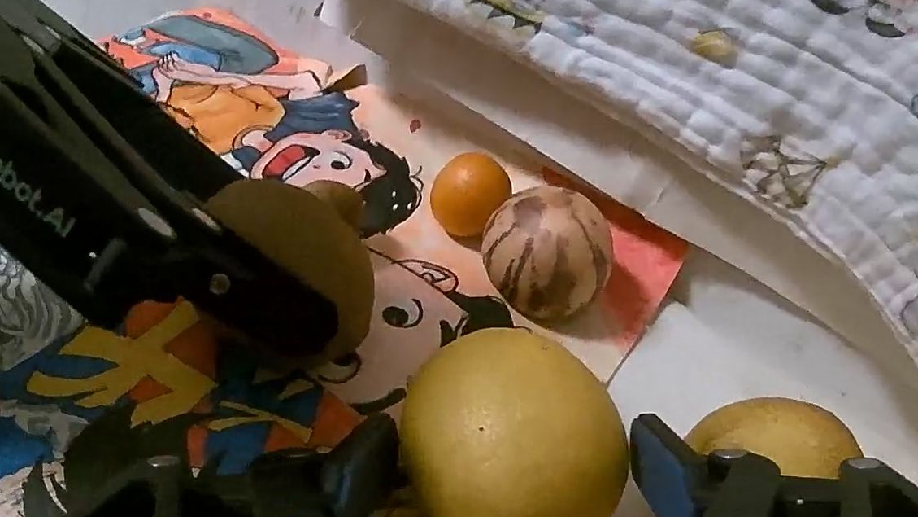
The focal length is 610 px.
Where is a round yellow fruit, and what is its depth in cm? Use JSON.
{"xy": [515, 452], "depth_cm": 11.3}
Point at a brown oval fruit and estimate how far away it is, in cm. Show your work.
Position in the image: (546, 246)
Edge pixels: (502, 204), (595, 297)
Apparent size = sqrt((595 - 502)^2 + (297 - 204)^2) = 132 px
True size ≈ 4.9 cm
Distance from the camera = focal length * true size / apparent size = 610 * 4.9 / 132 = 22.6 cm
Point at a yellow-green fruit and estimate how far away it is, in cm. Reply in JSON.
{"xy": [794, 433], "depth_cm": 14.9}
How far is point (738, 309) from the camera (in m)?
0.259
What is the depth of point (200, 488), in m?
0.080
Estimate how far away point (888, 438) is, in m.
0.231
